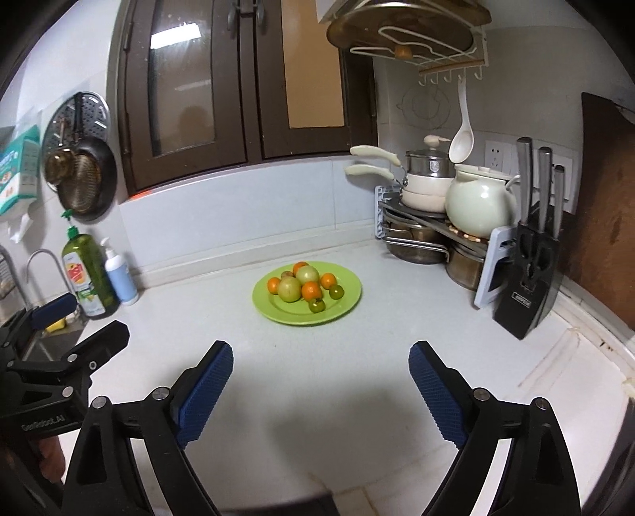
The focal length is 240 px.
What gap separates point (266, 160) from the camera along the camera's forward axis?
612mm

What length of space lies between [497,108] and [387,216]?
1.407 ft

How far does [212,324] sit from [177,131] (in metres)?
0.52

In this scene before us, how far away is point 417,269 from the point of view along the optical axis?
0.57 metres

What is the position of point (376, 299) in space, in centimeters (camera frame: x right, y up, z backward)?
(11.0, -5.4, -48.0)

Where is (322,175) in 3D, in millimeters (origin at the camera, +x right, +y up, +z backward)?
(4, 260, -619)

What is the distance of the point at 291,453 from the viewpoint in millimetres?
226

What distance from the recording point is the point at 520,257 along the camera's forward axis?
0.31 m

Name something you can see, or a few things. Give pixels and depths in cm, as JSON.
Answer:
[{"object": "knife block", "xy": [530, 286], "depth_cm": 30.2}, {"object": "white kettle", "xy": [478, 206], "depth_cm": 36.2}, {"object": "green plate", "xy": [345, 306], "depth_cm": 44.1}]

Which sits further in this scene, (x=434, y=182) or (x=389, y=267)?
(x=389, y=267)

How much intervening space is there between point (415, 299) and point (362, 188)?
367 mm

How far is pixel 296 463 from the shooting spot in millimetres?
215

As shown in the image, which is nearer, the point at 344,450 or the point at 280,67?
the point at 344,450

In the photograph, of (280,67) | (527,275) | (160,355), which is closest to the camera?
(527,275)

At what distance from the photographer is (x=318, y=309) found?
1.432ft

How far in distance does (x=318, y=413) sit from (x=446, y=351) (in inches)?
8.77

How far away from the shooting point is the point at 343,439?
9.45 inches

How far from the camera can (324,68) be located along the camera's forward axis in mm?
538
